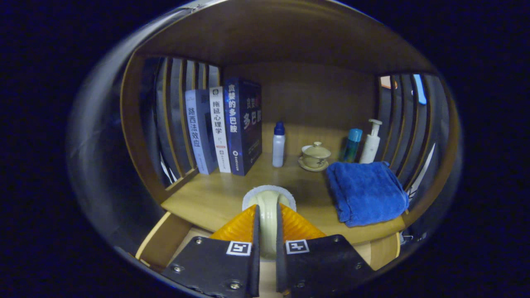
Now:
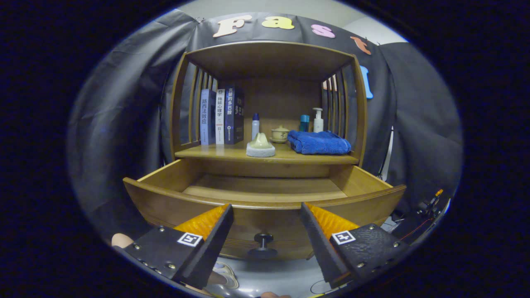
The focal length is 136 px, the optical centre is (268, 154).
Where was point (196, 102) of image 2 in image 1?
[180, 113]
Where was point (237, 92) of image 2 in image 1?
[245, 90]
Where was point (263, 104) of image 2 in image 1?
[292, 103]
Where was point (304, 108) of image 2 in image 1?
[353, 113]
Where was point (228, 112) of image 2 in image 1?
[232, 129]
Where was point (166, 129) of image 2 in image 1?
[164, 137]
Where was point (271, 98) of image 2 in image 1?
[303, 93]
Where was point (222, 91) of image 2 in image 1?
[218, 90]
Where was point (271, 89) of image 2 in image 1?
[304, 79]
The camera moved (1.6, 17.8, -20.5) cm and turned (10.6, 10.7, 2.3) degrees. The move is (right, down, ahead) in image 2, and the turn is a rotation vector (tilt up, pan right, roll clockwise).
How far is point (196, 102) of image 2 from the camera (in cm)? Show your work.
Same point in image 1: (180, 113)
Lens distortion: too large to triangulate
Depth by eye ≈ 44.8 cm
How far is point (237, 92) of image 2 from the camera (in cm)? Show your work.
Same point in image 1: (245, 90)
Lens distortion: too large to triangulate
Depth by eye ≈ 50.5 cm
